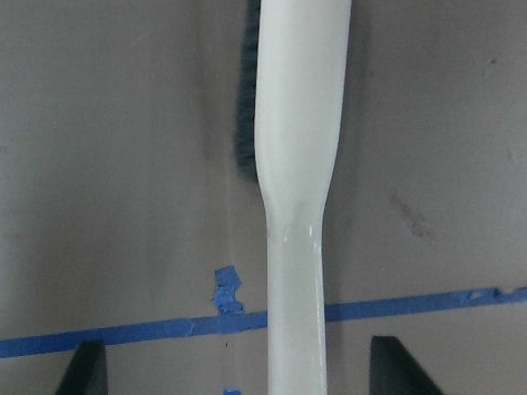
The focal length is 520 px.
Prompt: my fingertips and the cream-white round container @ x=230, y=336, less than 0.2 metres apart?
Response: The camera can't see the cream-white round container from here.

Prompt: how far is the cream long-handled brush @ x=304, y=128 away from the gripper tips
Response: approx. 0.100 metres

